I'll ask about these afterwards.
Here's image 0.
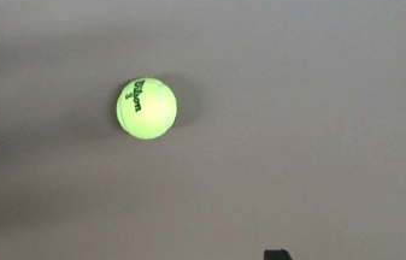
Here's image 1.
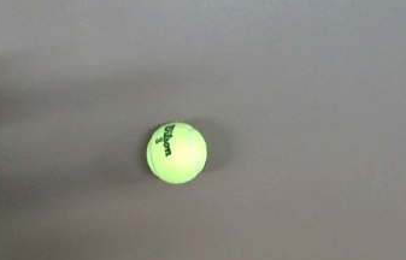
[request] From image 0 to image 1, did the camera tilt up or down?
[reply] up
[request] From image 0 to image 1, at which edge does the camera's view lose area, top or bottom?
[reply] bottom
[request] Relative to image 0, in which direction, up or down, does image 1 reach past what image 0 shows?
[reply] up
